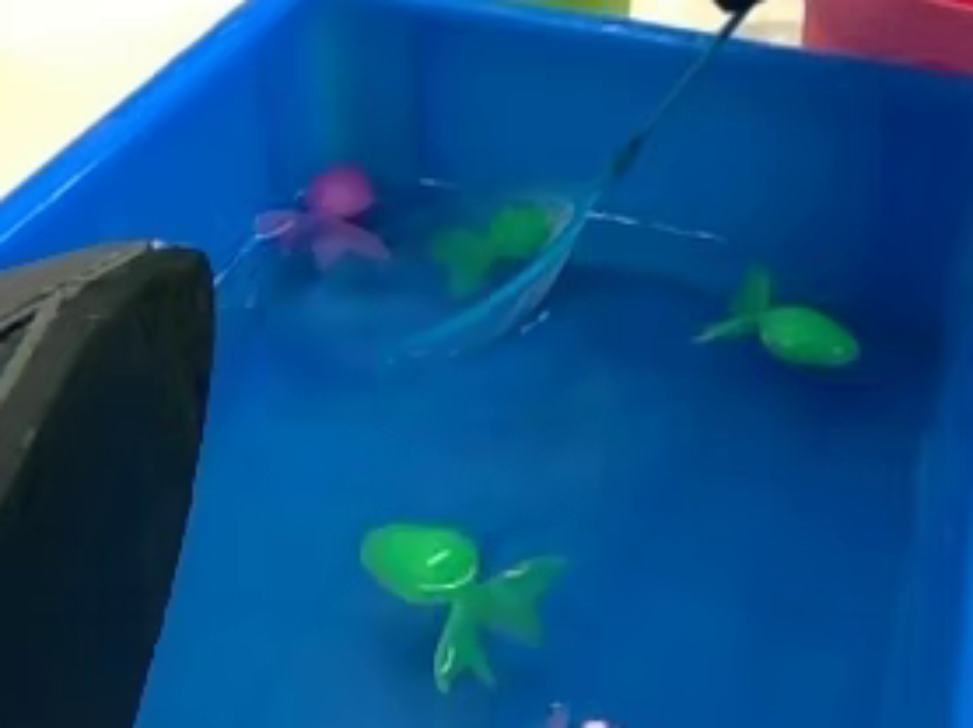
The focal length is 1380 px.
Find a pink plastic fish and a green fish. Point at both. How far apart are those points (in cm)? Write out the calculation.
Pink plastic fish: at (316, 225), depth ≈ 35.2 cm
Green fish: at (428, 565), depth ≈ 25.8 cm
Gap in the image plane ≈ 8.3 cm
Depth gap = 35.2 − 25.8 = 9.4 cm
Distance = √(gap in the image plane² + depth gap²) = √(8.3² + 9.4²) = 12.5 cm
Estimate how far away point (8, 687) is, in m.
0.062
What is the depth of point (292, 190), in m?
0.350
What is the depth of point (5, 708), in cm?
6.2
